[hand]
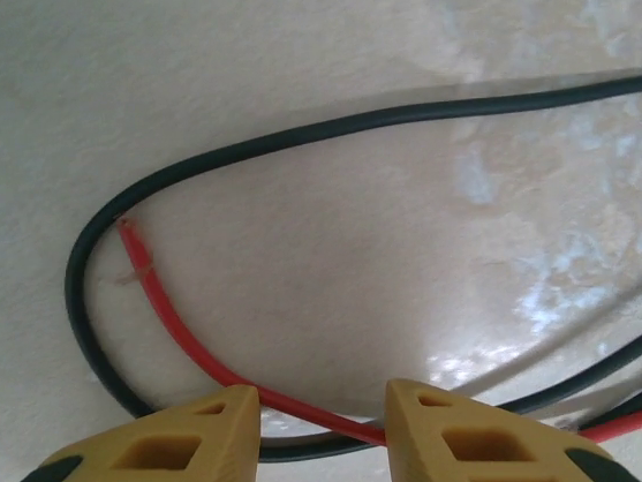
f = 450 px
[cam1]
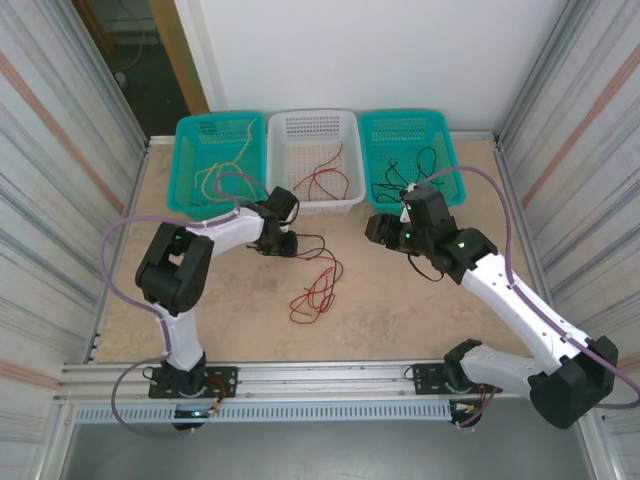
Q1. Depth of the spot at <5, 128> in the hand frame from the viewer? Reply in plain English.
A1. Estimated at 7.7cm.

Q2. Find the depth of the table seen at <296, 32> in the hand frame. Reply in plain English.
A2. Roughly 8.0cm.

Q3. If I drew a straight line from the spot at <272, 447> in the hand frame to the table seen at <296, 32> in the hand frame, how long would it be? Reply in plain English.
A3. Roughly 8.5cm.

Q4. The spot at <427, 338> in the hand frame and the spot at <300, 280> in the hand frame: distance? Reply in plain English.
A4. About 3.1cm, straight-line.

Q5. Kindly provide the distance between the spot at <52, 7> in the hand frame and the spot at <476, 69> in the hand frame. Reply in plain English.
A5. About 7.6cm, straight-line.

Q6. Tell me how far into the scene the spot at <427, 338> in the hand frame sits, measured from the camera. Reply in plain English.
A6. Approximately 9.7cm.

